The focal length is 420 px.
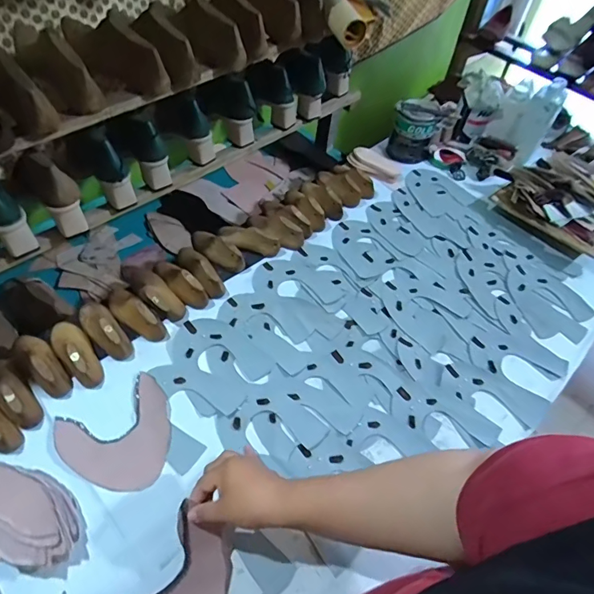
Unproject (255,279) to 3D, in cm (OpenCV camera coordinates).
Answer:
(-8.5, -3.5, 85.8)

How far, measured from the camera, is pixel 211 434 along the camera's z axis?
26.13 inches

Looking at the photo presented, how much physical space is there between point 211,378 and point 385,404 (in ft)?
0.980

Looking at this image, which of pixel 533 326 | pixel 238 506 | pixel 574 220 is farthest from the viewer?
pixel 574 220

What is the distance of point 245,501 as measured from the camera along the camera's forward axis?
1.573 ft

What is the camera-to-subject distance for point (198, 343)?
75.5 cm

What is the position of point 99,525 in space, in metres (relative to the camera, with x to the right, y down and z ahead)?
(-0.271, 0.314, 0.580)

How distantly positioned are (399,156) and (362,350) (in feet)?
2.047

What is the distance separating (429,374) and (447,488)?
0.337 meters

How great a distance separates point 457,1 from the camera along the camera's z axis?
1789 mm

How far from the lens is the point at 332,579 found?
56.0cm

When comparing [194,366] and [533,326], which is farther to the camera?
[533,326]

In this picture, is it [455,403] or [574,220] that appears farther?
[574,220]

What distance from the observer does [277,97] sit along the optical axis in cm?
96.5

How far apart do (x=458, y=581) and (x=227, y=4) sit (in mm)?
888

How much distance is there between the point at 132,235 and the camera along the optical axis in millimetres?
1089

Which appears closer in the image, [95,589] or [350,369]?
[95,589]

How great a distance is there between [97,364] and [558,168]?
44.44 inches

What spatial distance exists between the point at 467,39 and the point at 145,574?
170.9cm

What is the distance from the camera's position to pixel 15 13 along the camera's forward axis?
31.23 inches

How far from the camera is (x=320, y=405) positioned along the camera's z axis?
70.7 cm

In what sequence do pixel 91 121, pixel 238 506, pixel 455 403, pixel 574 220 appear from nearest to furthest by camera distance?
pixel 238 506
pixel 91 121
pixel 455 403
pixel 574 220

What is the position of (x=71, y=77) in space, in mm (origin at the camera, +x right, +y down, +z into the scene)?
(-330, -320, 614)
